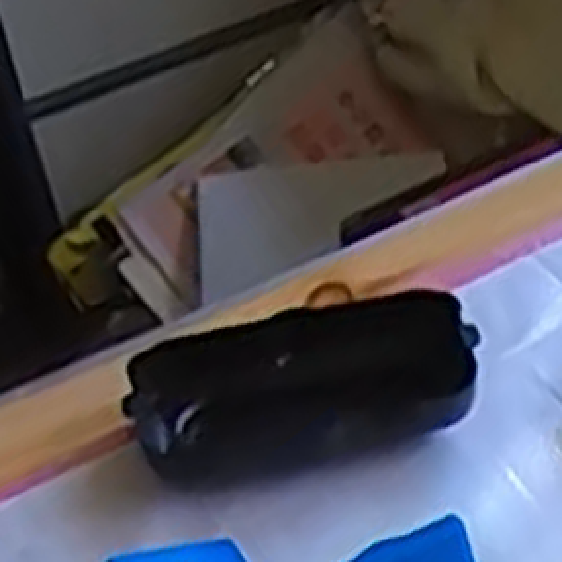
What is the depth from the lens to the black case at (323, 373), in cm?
48.2
